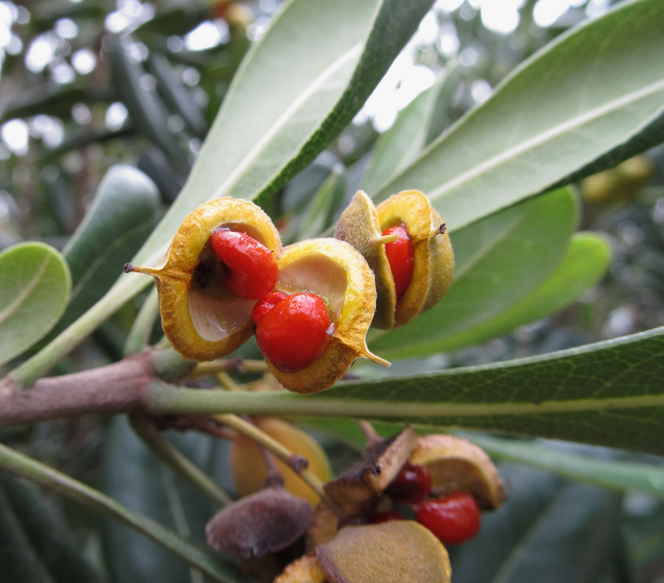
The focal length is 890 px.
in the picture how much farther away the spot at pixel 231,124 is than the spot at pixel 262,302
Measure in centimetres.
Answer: Roughly 2.3 cm.
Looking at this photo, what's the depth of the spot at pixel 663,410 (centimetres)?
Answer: Estimated at 7.4 cm.
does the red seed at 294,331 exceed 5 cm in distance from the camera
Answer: Yes
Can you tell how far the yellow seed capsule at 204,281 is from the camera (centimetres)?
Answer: Looks like 7.1 cm.
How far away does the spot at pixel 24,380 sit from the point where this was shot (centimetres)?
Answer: 7.9 cm, roughly.
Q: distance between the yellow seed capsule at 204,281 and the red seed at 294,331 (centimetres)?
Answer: Best guess: 0.9 cm.
